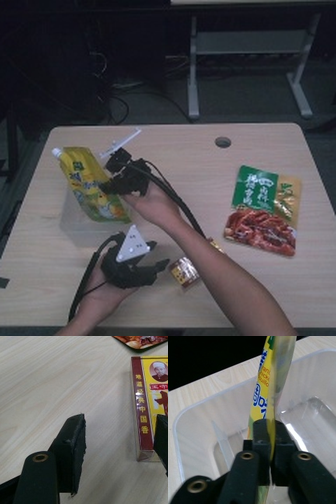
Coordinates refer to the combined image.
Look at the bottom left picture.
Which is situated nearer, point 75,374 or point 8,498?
point 8,498

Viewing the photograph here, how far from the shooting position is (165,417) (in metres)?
0.090

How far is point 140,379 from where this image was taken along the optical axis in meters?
0.176

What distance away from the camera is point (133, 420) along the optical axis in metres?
0.177

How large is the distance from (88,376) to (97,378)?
1.2cm

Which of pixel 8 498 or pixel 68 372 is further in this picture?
pixel 68 372

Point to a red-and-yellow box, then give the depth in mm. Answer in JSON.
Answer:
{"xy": [166, 397], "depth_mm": 158}

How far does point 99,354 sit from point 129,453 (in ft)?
0.500

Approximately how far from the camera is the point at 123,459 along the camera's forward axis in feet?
0.520

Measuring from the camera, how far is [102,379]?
217 millimetres

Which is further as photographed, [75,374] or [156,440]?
[75,374]

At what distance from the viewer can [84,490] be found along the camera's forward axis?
14.9cm

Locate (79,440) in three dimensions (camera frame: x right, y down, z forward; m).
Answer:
(-0.002, 0.010, 0.086)

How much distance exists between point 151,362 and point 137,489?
0.136 meters

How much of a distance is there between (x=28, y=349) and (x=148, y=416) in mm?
213

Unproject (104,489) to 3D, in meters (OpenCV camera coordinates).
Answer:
(0.018, 0.058, 0.147)

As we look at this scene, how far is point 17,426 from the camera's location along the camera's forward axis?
19.6 centimetres

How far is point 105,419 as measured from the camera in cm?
18.5
